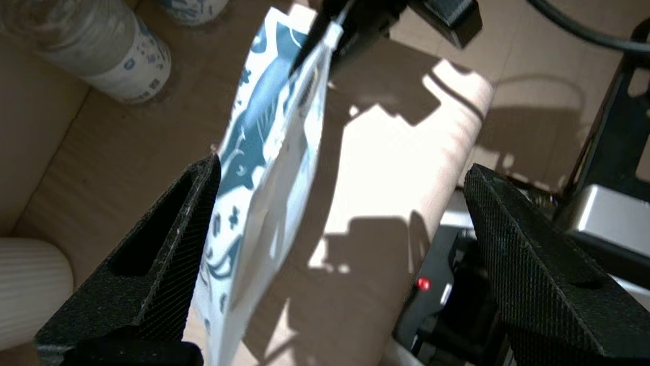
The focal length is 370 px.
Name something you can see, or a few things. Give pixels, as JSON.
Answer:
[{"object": "printed bag", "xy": [268, 160]}]

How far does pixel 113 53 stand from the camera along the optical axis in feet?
0.866

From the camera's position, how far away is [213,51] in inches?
13.99

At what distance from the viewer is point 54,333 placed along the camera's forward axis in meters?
0.062

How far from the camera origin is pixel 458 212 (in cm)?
76.7

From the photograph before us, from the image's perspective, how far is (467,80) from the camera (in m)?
0.331

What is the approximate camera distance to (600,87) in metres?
0.967

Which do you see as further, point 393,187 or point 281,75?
point 393,187

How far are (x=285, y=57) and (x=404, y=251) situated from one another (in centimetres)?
18.6

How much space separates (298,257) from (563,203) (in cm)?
30.7

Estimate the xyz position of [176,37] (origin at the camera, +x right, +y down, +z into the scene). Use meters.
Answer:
(-0.149, -0.145, 0.360)

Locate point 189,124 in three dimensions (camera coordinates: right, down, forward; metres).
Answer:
(-0.130, -0.056, 0.347)

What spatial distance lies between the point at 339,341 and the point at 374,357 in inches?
1.32

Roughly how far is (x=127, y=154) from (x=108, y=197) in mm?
44

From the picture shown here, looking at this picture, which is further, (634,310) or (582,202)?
(582,202)

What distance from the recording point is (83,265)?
0.333 metres

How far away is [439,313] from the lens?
821mm

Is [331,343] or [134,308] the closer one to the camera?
[134,308]
